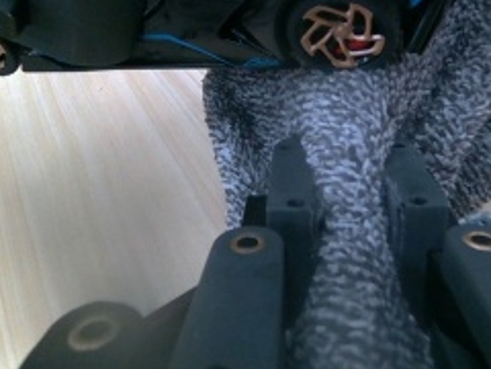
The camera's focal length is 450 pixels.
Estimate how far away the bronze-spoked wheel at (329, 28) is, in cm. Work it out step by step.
True size ≈ 2.3 cm
Edge pixels: (287, 28), (397, 28)
Apparent size = 397 - 287 = 110 px
Distance = focal length × true size / apparent size = 450 × 2.3 / 110 = 9.4 cm
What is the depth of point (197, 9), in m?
0.089
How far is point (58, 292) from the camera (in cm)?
20.3
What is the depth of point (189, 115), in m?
0.234
